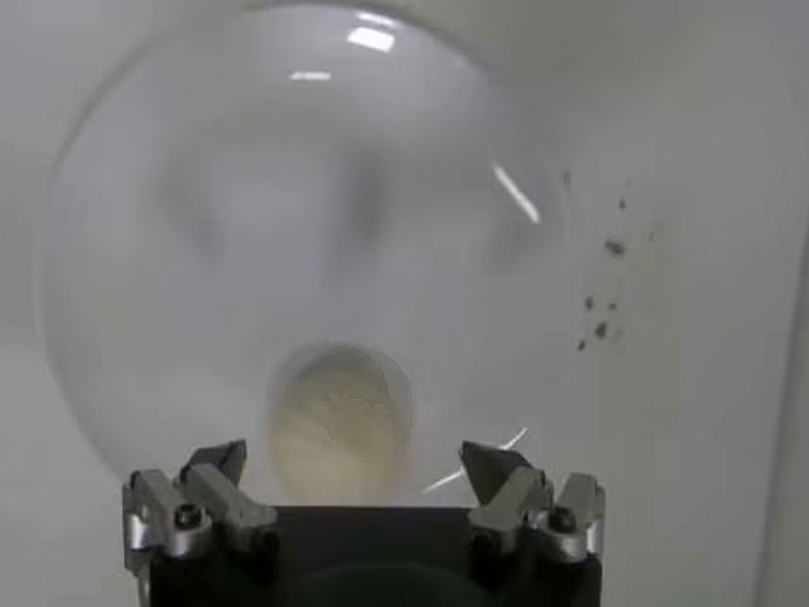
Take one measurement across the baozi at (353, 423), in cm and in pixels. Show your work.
Physical size: about 8.5 cm
Edge pixels: (271, 423), (409, 423)
Size in the image = 409 - 271 = 138 px
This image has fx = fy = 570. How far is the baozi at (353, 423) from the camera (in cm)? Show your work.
Depth = focal length * physical size / size in the image = 570 * 8.5 / 138 = 35.1 cm
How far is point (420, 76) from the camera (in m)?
0.334
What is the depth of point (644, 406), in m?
0.387
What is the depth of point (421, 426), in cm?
35.3
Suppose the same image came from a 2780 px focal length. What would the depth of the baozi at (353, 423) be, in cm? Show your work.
Depth = focal length * physical size / size in the image = 2780 * 8.5 / 138 = 171.2 cm
